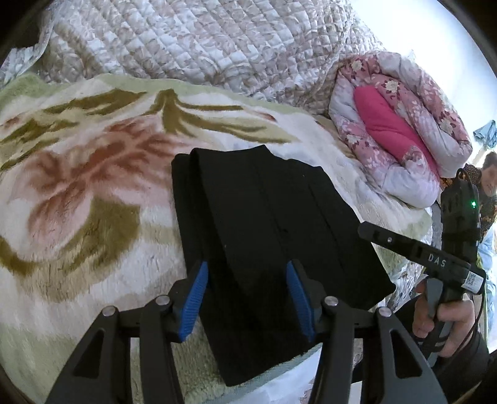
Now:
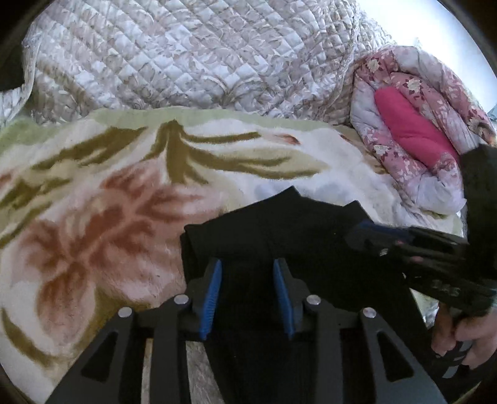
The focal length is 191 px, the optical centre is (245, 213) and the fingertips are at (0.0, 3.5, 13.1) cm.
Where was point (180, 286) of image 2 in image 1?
[165, 196]
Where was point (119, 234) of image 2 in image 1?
[120, 159]
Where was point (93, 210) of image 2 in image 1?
[98, 144]
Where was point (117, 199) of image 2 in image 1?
[120, 137]
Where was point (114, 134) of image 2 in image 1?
[118, 94]
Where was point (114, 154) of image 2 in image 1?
[117, 109]
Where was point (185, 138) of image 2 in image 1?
[179, 104]
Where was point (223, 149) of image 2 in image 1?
[210, 115]
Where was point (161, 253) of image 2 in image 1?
[153, 174]
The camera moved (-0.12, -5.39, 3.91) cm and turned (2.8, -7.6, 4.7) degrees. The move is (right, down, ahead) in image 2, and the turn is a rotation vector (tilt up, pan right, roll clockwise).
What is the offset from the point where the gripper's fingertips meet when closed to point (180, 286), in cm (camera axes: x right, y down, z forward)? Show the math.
Same point in image 1: (165, 196)
Lens distortion: too large to triangulate
Depth ~ 12.3 cm
Right of the camera ~ -4.7 cm
Down from the camera ~ 5.2 cm
From the fingertips = (right, down, depth) - fingertips = (-4.7, 5.2, 12.3) - (0.0, 3.5, 13.1) = (-4.7, 1.7, -0.8) cm
Would closing now pinch that exact spot? maybe
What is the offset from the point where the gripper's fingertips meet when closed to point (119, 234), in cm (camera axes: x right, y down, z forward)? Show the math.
Same point in image 1: (120, 159)
Lens distortion: too large to triangulate
Depth ~ 13.3 cm
Right of the camera ~ -10.5 cm
Down from the camera ~ 1.8 cm
From the fingertips = (right, down, depth) - fingertips = (-10.5, 1.8, 13.3) - (0.0, 3.5, 13.1) = (-10.5, -1.7, 0.2) cm
Would closing now pinch that exact spot? no
